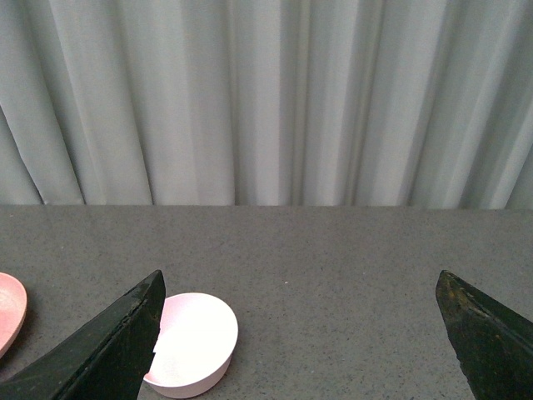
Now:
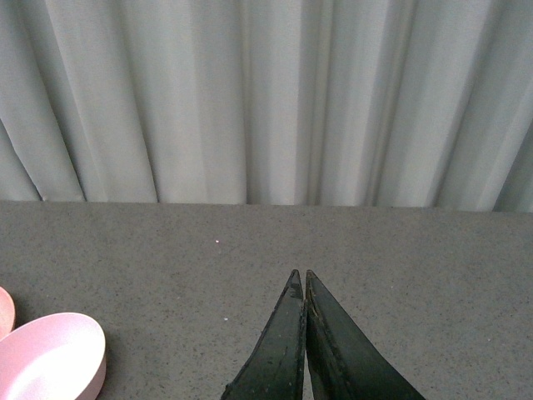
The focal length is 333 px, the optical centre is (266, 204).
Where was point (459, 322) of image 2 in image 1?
[420, 300]
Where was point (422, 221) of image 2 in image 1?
[394, 217]
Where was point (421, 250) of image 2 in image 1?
[392, 242]
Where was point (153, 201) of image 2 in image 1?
[148, 203]
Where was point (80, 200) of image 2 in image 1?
[80, 203]
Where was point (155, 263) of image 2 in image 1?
[151, 257]
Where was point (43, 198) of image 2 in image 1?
[45, 202]
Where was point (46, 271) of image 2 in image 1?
[51, 265]
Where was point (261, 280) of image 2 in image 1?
[247, 269]
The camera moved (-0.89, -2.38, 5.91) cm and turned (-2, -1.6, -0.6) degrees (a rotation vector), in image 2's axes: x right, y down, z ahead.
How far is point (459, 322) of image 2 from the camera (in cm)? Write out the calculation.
Match in image 1: (420, 300)
Lens distortion: small
With the camera's turn undone = (420, 300) rotated by (2, 1.6, 0.6) degrees = (429, 290)
Disparity in y = 290 - 322 = -32 px
Pixels from centre = 290 - 204 = 86 px
Depth = (focal length * move down - pixels from centre * move ahead) / disparity = (333 * (-2.38) - 86 * 5.91) / (-32) = (-792.54 - 508.26) / (-32) = -1300.8 / (-32) = 40.6 cm
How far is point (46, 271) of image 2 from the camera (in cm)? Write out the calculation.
Match in image 1: (51, 265)
Lens distortion: small
With the camera's turn undone = (51, 265) rotated by (2, 1.6, 0.6) degrees = (65, 250)
Disparity in y = 250 - 271 = -21 px
Pixels from centre = 250 - 204 = 46 px
Depth = (focal length * move down - pixels from centre * move ahead) / disparity = (333 * (-2.38) - 46 * 5.91) / (-21) = (-792.54 - 271.86) / (-21) = -1064.4 / (-21) = 50.7 cm
